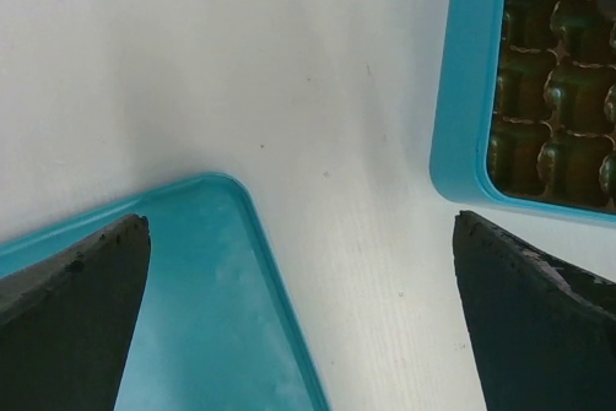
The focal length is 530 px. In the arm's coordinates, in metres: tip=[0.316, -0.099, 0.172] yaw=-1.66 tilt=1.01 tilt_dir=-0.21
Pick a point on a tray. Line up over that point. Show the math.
Tray: at (220, 384)
Going straight down, the gripper lands at: (248, 220)
Error right in the picture ≈ -0.015 m
Error up in the picture ≈ -0.091 m
Picture right, in the arm's axes = (cos(yaw), sin(yaw)) = (cos(-1.66), sin(-1.66)) = (-0.089, -0.996)
Picture up, in the arm's axes = (-sin(yaw), cos(yaw)) = (0.996, -0.089)
Move = error right × picture right + error up × picture up = -0.015 × (-0.089, -0.996) + (-0.091) × (0.996, -0.089) = (-0.089, 0.023) m
Target = tip + move = (0.316, -0.099) + (-0.089, 0.023) = (0.227, -0.076) m
Length of the move = √((-0.089)² + 0.023²) = 0.092 m
Lined up before the move (within 0.02 m)? 0.092 ≥ 0.02, so no
